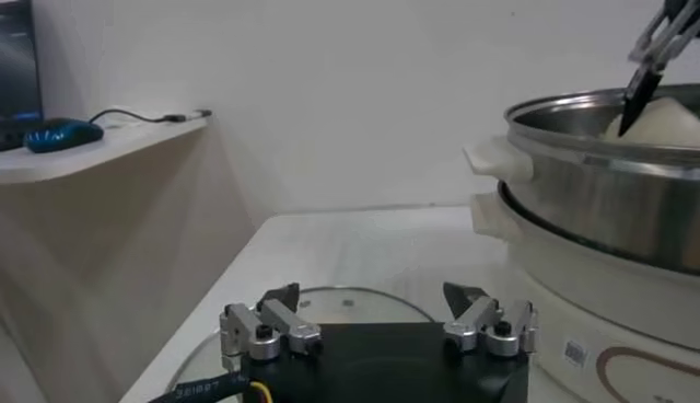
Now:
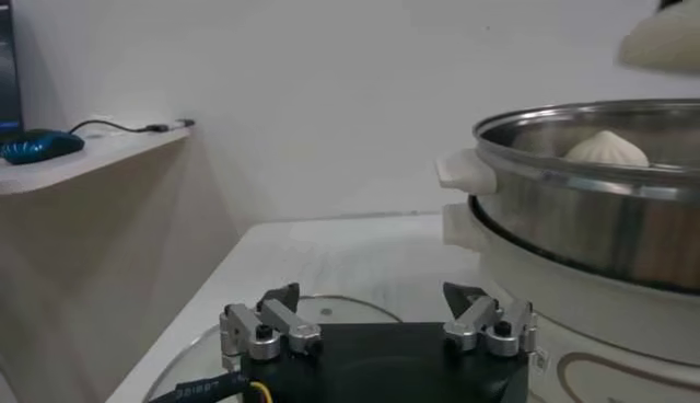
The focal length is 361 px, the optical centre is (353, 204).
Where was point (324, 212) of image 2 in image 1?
[341, 204]
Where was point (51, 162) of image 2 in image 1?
[73, 151]
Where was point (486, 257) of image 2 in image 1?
[516, 248]
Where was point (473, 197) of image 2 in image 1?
[503, 186]
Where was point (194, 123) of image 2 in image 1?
[210, 113]
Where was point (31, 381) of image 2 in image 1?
[52, 369]
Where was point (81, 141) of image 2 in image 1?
[100, 131]
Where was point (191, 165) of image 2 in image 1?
[208, 156]
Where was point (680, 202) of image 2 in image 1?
out of view
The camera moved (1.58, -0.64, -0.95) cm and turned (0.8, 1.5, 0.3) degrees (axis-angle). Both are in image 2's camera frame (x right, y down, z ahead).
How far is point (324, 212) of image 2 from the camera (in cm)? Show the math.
Match in image 1: (341, 204)
Lens distortion: small
Without the rotation = (341, 204) rotated by (-0.8, -1.5, -0.3) degrees = (332, 209)
Disparity in x = 332 − 324 = 8 px, too small to triangulate
Depth by eye ≈ 73.2 cm
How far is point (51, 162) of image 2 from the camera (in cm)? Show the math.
Match in image 1: (73, 151)
Lens distortion: small
Without the rotation = (73, 151) rotated by (-0.8, -1.5, -0.3) degrees = (58, 157)
Disparity in x = 58 − 51 = 7 px, too small to triangulate
Depth by eye ≈ 44.7 cm
